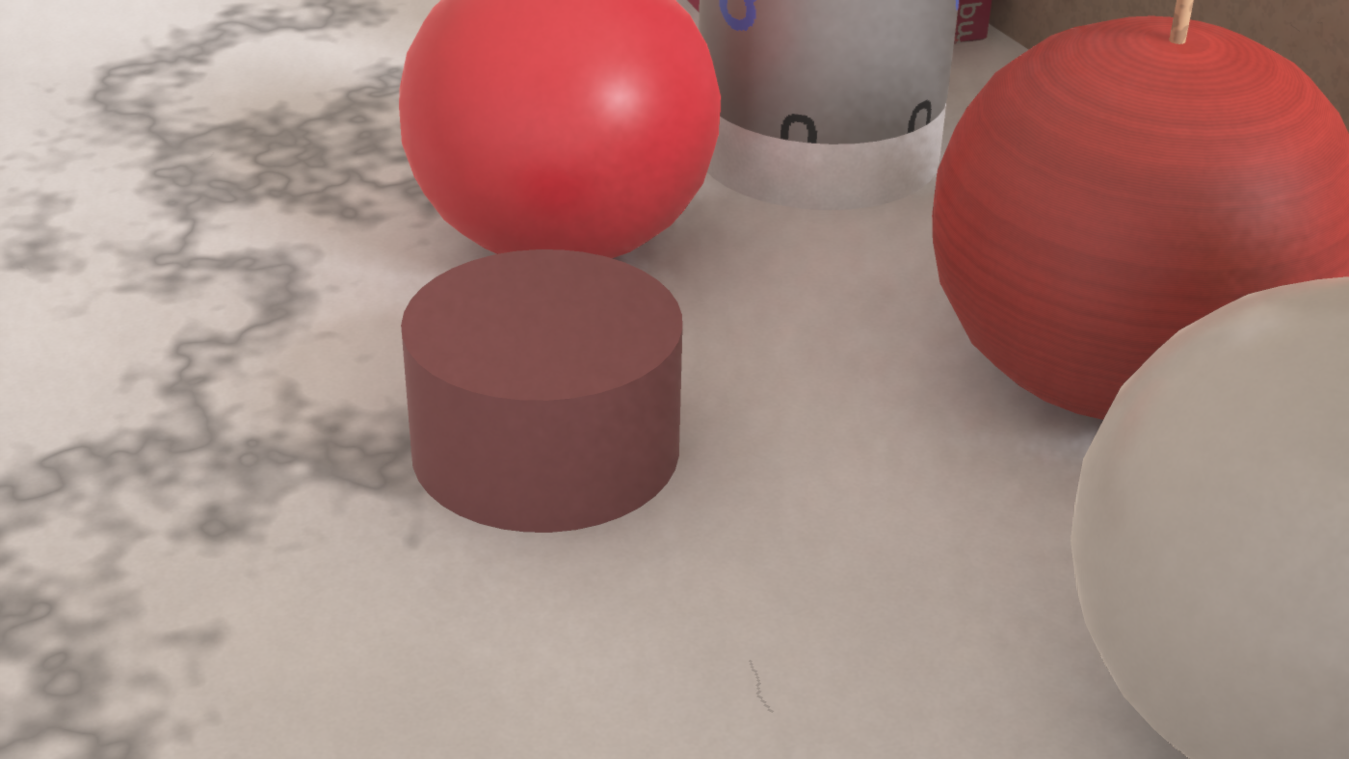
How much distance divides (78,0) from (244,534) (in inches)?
8.86

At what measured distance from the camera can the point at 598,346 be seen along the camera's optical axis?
269 mm

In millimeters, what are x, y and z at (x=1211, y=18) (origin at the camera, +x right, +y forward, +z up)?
(112, 367, 75)

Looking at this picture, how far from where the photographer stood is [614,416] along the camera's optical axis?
0.863ft

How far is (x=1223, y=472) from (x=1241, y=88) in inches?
3.52

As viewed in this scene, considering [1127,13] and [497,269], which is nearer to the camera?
[497,269]

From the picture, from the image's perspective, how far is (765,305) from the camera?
328mm

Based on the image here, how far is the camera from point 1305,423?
0.638ft

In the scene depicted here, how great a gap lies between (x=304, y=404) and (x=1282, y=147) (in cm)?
16.3

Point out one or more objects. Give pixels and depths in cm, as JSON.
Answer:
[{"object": "cylinder", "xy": [543, 389], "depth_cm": 26.0}]

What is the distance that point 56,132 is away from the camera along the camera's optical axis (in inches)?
14.98

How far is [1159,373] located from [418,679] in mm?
108

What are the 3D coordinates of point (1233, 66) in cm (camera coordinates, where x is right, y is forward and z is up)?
(8.6, 26.8, 4.8)

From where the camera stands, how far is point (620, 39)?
12.02 inches

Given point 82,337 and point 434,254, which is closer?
point 82,337

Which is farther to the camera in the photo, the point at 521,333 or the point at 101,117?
the point at 101,117

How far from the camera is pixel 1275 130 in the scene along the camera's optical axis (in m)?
0.261

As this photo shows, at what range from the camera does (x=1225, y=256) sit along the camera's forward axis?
258mm
